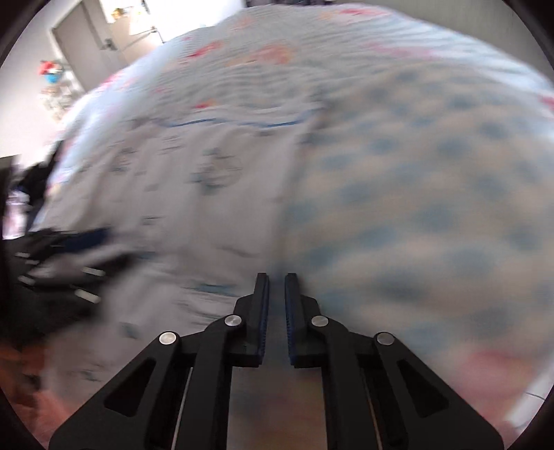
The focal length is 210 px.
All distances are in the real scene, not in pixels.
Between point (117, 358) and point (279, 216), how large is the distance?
0.149m

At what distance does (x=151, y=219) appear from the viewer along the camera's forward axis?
0.469 feet

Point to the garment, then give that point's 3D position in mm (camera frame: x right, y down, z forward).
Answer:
(194,193), at (-59, -24, 145)

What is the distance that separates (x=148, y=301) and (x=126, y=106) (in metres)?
0.548

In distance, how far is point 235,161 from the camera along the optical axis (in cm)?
15.3

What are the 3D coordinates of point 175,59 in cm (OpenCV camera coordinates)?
(-35.9, -59.8, 52.5)

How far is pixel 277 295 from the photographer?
10.3cm

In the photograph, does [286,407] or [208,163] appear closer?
[286,407]

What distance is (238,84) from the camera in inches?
10.10

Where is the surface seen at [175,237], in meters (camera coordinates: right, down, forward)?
(-0.067, 0.007, 0.131)

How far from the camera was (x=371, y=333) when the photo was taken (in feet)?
0.271

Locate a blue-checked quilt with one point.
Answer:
(432, 180)

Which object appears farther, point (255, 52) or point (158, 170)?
point (255, 52)

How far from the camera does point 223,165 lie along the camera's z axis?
15.3 centimetres

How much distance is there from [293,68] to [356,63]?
0.103m

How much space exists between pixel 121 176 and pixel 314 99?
8.67 inches

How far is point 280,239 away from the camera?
117mm

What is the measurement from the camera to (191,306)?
108mm
